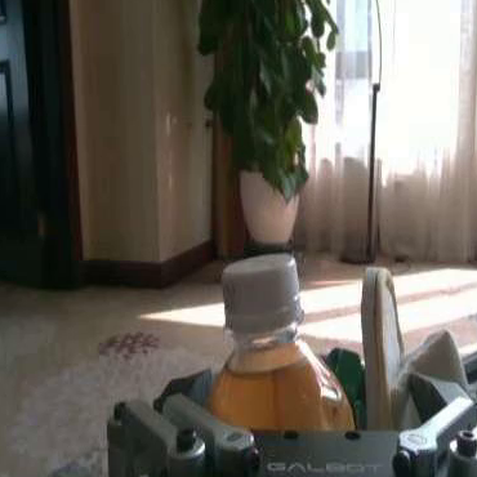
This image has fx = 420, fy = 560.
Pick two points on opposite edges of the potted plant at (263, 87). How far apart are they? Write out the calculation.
Real span: about 58.4 cm
Opposite edges: (209, 87), (324, 87)
Apparent span = 324 - 209 = 115 px
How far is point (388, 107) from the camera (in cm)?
257.4
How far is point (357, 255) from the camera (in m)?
2.550
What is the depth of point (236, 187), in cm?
247.0
